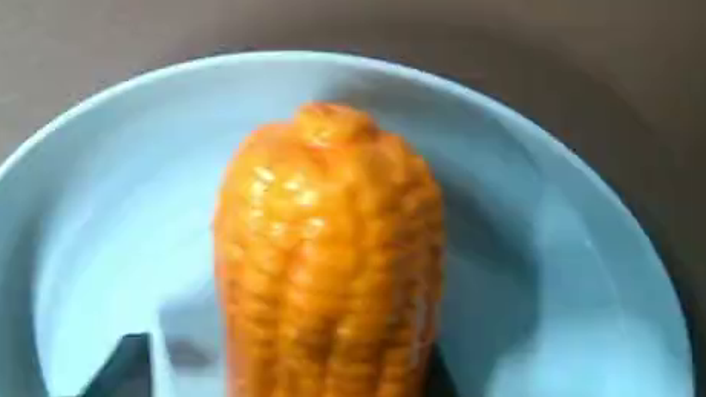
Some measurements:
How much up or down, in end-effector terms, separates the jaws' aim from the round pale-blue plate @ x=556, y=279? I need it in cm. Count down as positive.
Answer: -2.4
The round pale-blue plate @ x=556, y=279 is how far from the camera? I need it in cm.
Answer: 14.1
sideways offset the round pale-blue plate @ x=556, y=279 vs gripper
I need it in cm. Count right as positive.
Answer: 6.6
